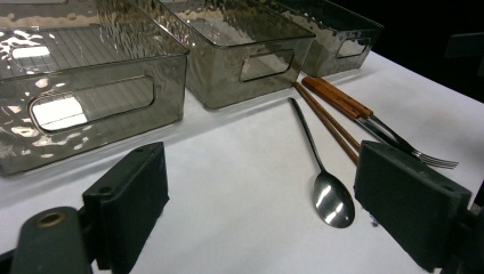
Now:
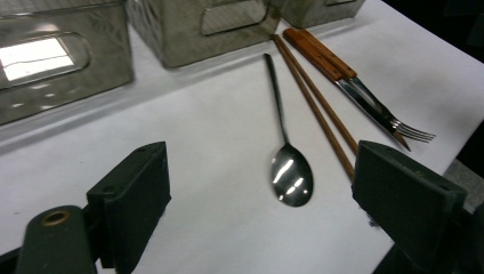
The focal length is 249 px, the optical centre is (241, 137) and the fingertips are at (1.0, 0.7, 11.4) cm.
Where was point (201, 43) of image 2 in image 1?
[238, 88]
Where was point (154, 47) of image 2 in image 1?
[197, 92]
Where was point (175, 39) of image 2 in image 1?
[218, 84]
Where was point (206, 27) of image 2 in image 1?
[243, 75]
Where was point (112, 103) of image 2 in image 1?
[165, 137]
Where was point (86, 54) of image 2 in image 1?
[152, 93]
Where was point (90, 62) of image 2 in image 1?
[154, 100]
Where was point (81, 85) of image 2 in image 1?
[140, 122]
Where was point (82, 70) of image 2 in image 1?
[148, 107]
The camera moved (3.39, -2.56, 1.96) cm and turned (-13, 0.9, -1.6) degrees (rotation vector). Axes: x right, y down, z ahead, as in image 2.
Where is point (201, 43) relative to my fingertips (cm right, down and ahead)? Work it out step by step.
Same point in image 1: (238, 88)
Lens distortion: small
Without the rotation = (238, 88) rotated by (13, -0.9, 1.6) degrees = (236, 25)
Parallax in x = 236 - 201 = 35 px
Pixels from centre = 236 - 241 = -5 px
Depth = (focal length · move right - pixels from centre · move ahead) / parallax = (249 · 3.39 - (-5) · 1.96) / 35 = (844.11 - (-9.8)) / 35 = 853.91 / 35 = 24.4 cm
Right of the camera = (x - centre x) · depth / focal length = (201 - 241) · 24.4 / 249 = -3.9 cm
Down from the camera = (y - centre y) · depth / focal length = (43 - 137) · 24.4 / 249 = -9.2 cm
Offset = (right, down, depth) - fingertips = (-3.9, -9.2, 24.4) - (1.0, 0.7, 11.4) = (-4.9, -9.9, 13.0) cm
Is that point where the fingertips would close? no
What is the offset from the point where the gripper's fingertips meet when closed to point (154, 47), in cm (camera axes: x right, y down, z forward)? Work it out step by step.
Same point in image 1: (197, 92)
Lens distortion: small
Without the rotation = (197, 92) rotated by (13, -0.9, 1.6) degrees = (192, 28)
Parallax in x = 192 - 154 = 38 px
Pixels from centre = 192 - 241 = -49 px
Depth = (focal length · move right - pixels from centre · move ahead) / parallax = (249 · 3.39 - (-49) · 1.96) / 38 = (844.11 - (-96.04)) / 38 = 940.15 / 38 = 24.7 cm
Right of the camera = (x - centre x) · depth / focal length = (154 - 241) · 24.7 / 249 = -8.6 cm
Down from the camera = (y - centre y) · depth / focal length = (47 - 137) · 24.7 / 249 = -8.9 cm
Offset = (right, down, depth) - fingertips = (-8.6, -8.9, 24.7) - (1.0, 0.7, 11.4) = (-9.6, -9.6, 13.3) cm
Is that point where the fingertips would close? no
